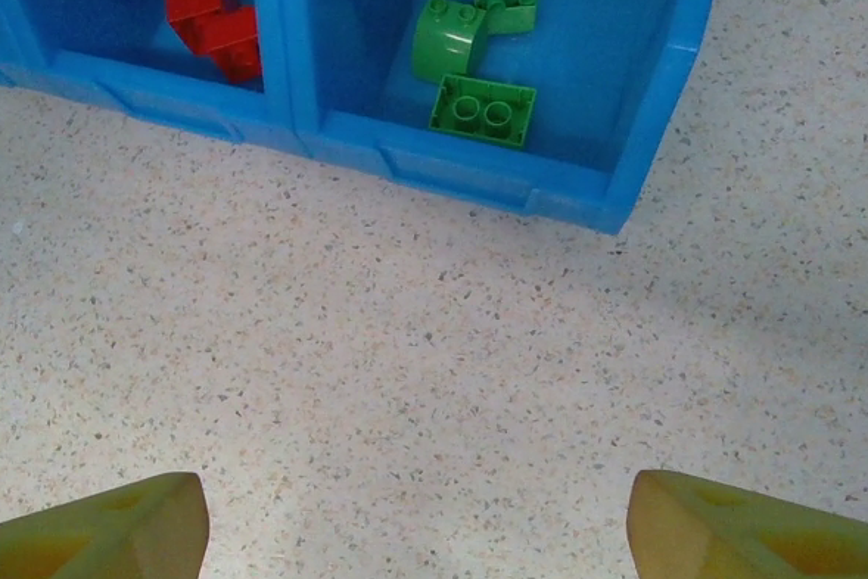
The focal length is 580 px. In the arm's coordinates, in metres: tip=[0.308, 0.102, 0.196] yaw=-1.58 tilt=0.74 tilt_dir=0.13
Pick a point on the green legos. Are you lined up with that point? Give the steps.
Green legos: pixel (481, 108)
Going straight down, the gripper lands at: (466, 468)
Offset right in the image: about 0.015 m
Offset up in the image: about 0.179 m
Image right, in the arm's axes = (cos(yaw), sin(yaw)) = (cos(-1.58), sin(-1.58)) = (-0.009, -1.000)
Image up, in the arm's axes = (-sin(yaw), cos(yaw)) = (1.000, -0.009)
Move = offset right * image right + offset up * image up = 0.015 * (-0.009, -1.000) + 0.179 * (1.000, -0.009) = (0.179, -0.017) m
New position = tip + move = (0.308, 0.102) + (0.179, -0.017) = (0.487, 0.085) m
Length of the move = sqrt(0.179^2 + (-0.017)^2) = 0.180 m
Lined up (within 0.02 m)? 0.180 >= 0.02, so no
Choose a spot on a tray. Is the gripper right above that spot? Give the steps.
Tray: pixel (450, 171)
Going straight down, the gripper lands at: (466, 468)
Offset right in the image: about 0.000 m
Offset up in the image: about 0.128 m
Image right, in the arm's axes = (cos(yaw), sin(yaw)) = (cos(-1.58), sin(-1.58)) = (-0.009, -1.000)
Image up, in the arm's axes = (-sin(yaw), cos(yaw)) = (1.000, -0.009)
Move = offset right * image right + offset up * image up = 0.000 * (-0.009, -1.000) + 0.128 * (1.000, -0.009) = (0.128, -0.001) m
New position = tip + move = (0.308, 0.102) + (0.128, -0.001) = (0.436, 0.101) m
Length of the move = sqrt(0.128^2 + (-0.001)^2) = 0.128 m
Lined up (within 0.02 m)? 0.128 >= 0.02, so no
